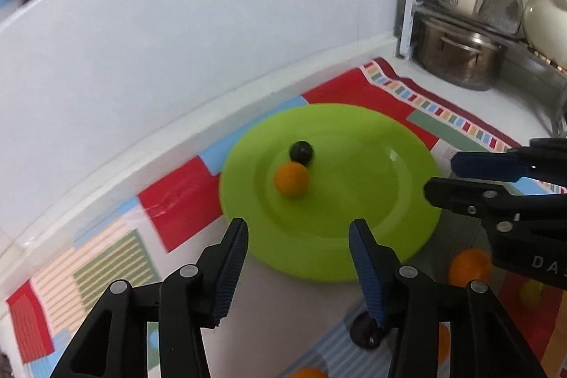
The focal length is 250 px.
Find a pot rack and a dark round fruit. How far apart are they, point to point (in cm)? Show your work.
Pot rack: at (407, 24), depth ≈ 40.2 cm
Dark round fruit: at (301, 151), depth ≈ 25.3 cm
Gap across the image ≈ 33.2 cm
Depth gap = 40.2 − 25.3 = 14.9 cm
Total distance = √(gap across the image² + depth gap²) = √(33.2² + 14.9²) = 36.4 cm
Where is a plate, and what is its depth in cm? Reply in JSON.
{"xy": [342, 222], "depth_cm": 21.7}
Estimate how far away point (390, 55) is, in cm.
45.4
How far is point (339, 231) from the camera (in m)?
0.210
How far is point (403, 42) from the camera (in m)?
0.434
